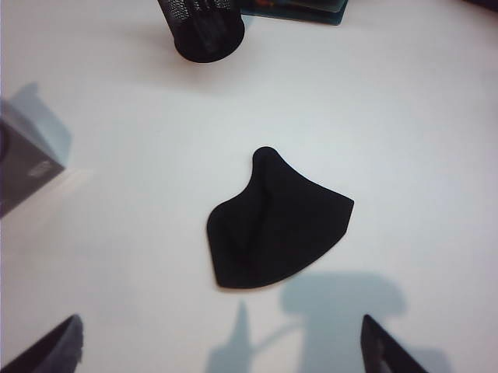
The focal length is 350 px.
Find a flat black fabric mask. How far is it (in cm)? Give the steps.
Position in the image: (276, 221)
Edges: (230, 289), (308, 180)
Span in pixels = sqrt((308 - 230)^2 + (289 - 180)^2) = 134 px
True span ≈ 11.5 cm
Distance from the camera = focal length * true span / span in pixels = 350 * 11.5 / 134 = 30.0 cm
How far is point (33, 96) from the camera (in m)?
0.416
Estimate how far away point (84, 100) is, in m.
0.402
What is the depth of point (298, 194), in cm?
31.0
